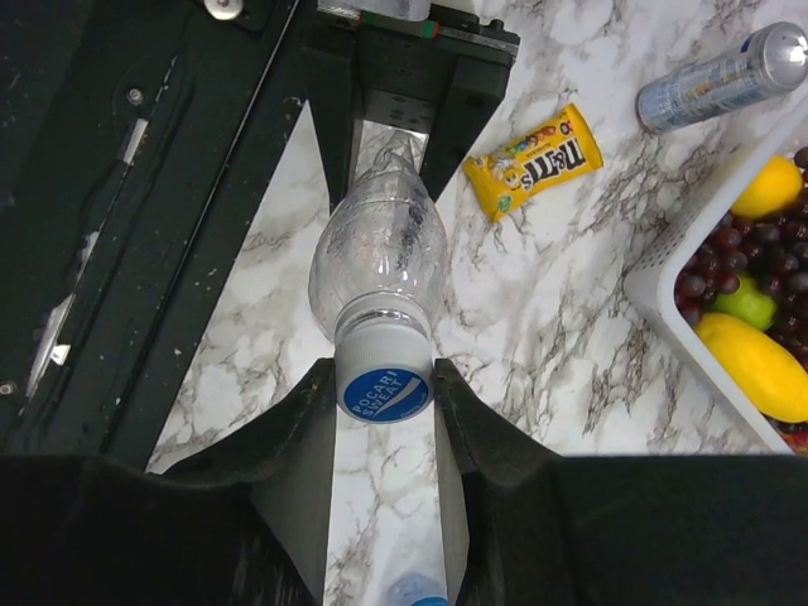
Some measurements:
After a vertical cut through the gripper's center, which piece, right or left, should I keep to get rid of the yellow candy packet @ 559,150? Left.
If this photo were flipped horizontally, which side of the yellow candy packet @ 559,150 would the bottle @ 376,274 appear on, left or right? Right.
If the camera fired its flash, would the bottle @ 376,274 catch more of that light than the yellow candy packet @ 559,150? Yes.
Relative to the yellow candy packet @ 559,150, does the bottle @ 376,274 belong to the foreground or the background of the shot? The foreground.
